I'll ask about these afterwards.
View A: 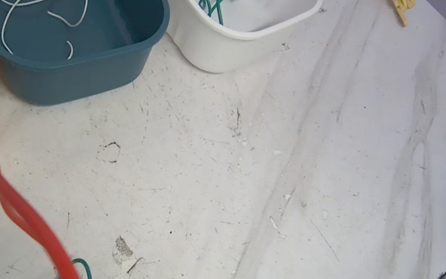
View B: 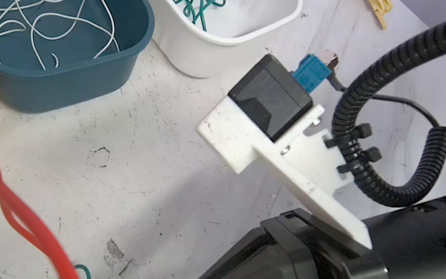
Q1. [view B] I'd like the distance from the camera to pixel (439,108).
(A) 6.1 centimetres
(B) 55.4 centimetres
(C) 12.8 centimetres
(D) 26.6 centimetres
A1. (B) 55.4 centimetres

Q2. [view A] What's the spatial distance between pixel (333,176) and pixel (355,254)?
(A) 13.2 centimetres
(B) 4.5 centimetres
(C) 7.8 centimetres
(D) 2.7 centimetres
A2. (C) 7.8 centimetres

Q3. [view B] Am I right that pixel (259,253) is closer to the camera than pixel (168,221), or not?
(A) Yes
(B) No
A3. (A) Yes

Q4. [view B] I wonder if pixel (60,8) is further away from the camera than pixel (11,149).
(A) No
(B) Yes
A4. (B) Yes

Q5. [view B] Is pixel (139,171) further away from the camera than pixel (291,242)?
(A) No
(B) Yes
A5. (B) Yes

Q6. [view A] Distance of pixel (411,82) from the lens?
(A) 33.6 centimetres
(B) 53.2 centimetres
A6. (B) 53.2 centimetres

